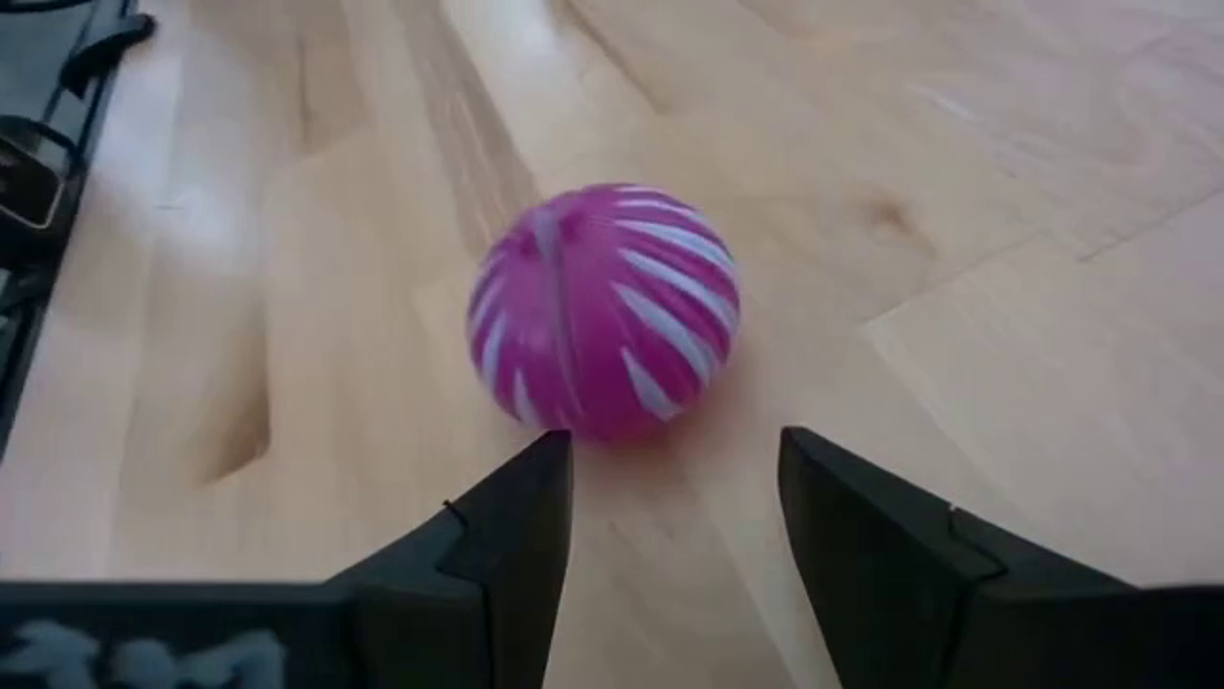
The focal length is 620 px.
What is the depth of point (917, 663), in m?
0.066
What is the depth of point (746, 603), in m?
0.113
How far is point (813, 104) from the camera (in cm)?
18.8
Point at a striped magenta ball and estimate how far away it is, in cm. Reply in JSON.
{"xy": [605, 295], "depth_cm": 10.9}
